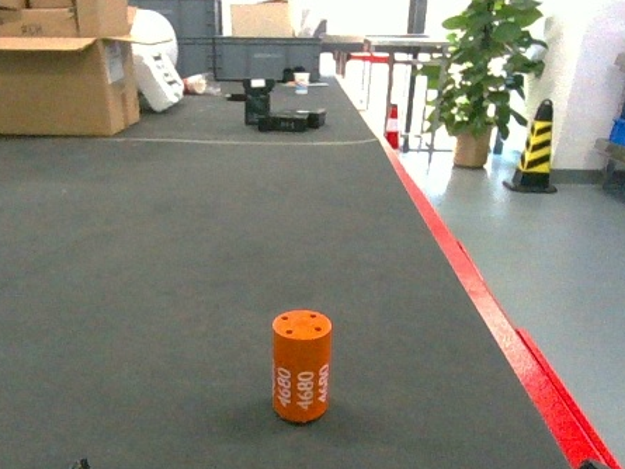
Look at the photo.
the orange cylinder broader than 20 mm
yes
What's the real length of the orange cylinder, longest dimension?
Probably 88 mm.
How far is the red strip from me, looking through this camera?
Close to 527 mm.
